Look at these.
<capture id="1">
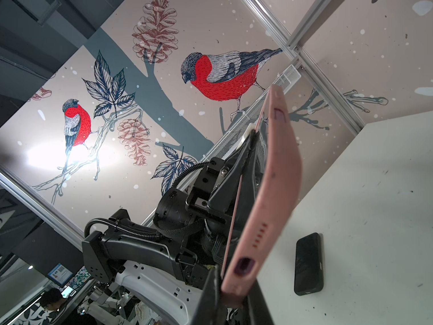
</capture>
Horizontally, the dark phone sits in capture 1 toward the right.
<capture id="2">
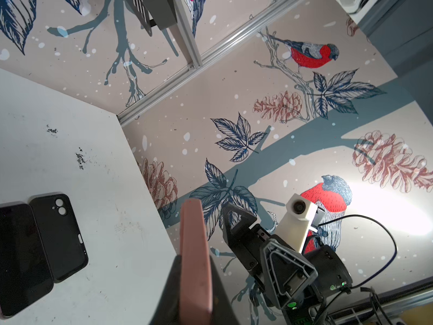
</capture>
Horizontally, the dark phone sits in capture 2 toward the left.
